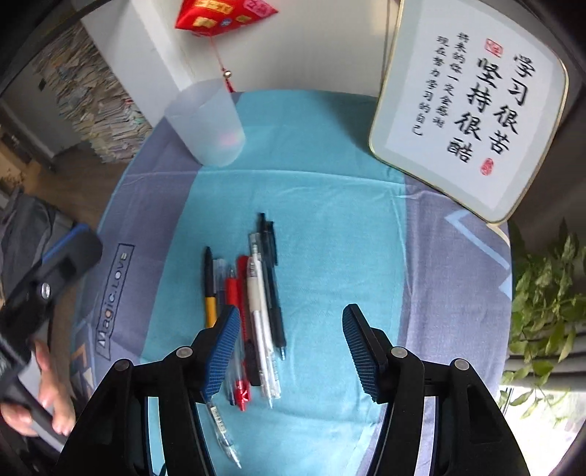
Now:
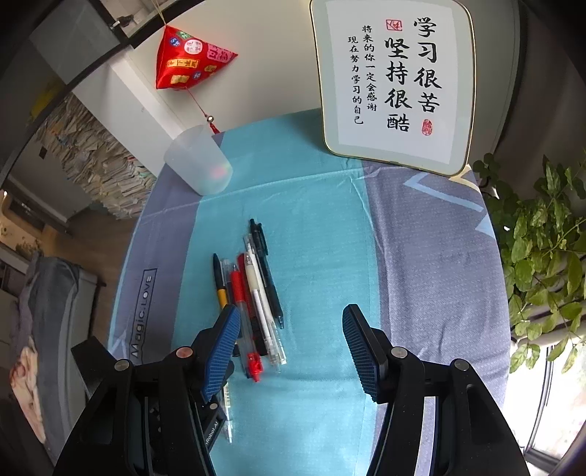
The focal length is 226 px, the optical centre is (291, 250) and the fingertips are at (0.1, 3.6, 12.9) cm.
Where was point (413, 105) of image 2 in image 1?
[483, 139]
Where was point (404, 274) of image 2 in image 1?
[426, 322]
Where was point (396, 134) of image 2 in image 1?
[453, 160]
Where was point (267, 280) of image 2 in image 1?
[273, 299]
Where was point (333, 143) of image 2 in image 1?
[378, 145]
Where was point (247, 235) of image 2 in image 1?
[254, 234]
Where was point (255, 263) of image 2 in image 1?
[261, 274]
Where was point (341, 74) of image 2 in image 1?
[417, 71]
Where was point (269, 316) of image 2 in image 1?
[269, 344]
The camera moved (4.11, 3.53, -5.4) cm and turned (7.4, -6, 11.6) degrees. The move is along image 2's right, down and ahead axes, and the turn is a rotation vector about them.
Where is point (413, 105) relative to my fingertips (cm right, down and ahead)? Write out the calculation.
In image 1: (483, 139)
Lens distortion: too large to triangulate
Depth by eye ≈ 19.2 cm
Right of the camera ≈ 14.1 cm
Down from the camera ≈ -16.6 cm
From the fingertips = (right, down, depth) − fingertips = (14.1, -16.6, 19.2) − (0.1, 3.6, 12.9) = (14.0, -20.2, 6.3) cm
If I closed now, would that point be between the fingertips? no
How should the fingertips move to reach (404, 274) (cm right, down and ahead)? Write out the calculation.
In image 1: (426, 322)
Lens distortion: too large to triangulate
Depth by eye ≈ 20.4 cm
Right of the camera ≈ 11.3 cm
Down from the camera ≈ 2.4 cm
From the fingertips = (right, down, depth) − fingertips = (11.3, 2.4, 20.4) − (0.1, 3.6, 12.9) = (11.2, -1.2, 7.5) cm
If I closed now, would that point be between the fingertips? no
